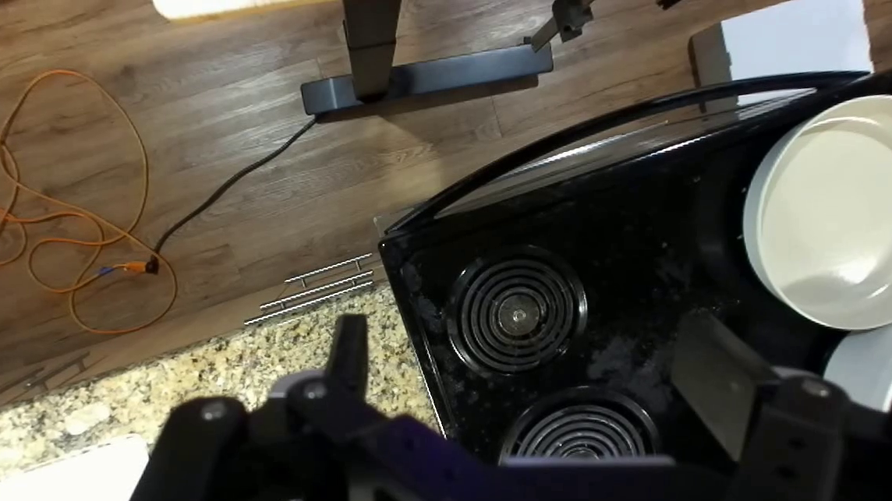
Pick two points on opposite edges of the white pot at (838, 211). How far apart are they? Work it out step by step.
True size ≈ 26.2 cm
Opposite edges: (828, 111), (828, 326)
Apparent size = 326 − 111 = 215 px
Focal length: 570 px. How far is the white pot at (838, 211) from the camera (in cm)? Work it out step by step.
Distance from the camera = focal length × true size / apparent size = 570 × 26.2 / 215 = 69.5 cm
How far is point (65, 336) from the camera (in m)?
1.56
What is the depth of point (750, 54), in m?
1.47
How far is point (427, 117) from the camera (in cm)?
156.7
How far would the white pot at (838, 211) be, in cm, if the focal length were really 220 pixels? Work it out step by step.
Distance from the camera = focal length × true size / apparent size = 220 × 26.2 / 215 = 26.8 cm
